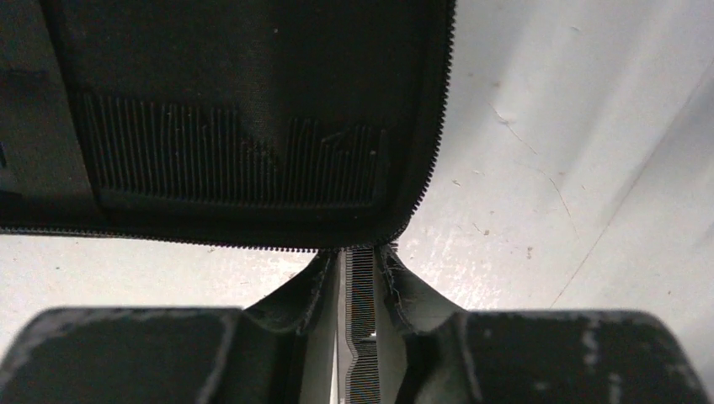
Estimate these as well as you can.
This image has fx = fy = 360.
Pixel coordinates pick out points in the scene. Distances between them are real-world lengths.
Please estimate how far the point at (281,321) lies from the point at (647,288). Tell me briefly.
Estimated: 20.0 cm.
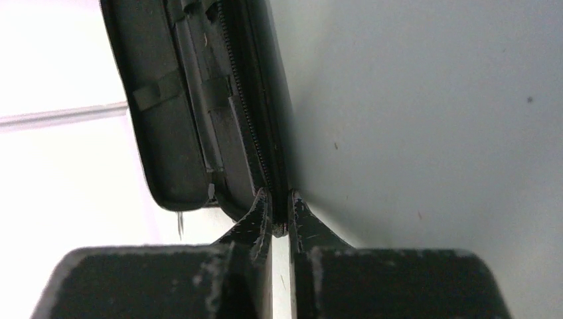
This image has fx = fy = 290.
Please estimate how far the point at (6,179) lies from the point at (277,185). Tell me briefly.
Estimated: 77.2 cm.
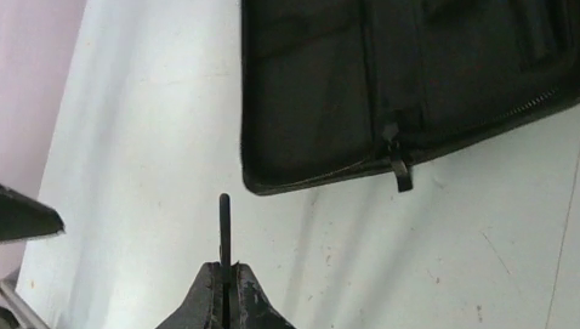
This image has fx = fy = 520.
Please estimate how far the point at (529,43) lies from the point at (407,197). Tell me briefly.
Estimated: 9.5 cm.
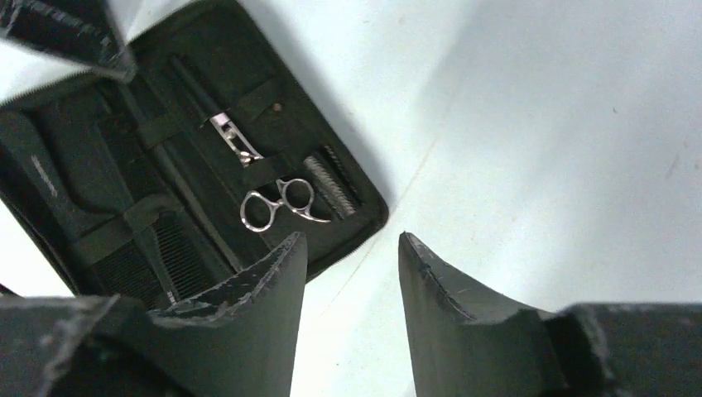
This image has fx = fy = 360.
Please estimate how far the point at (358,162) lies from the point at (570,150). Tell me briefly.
Estimated: 18.4 cm.
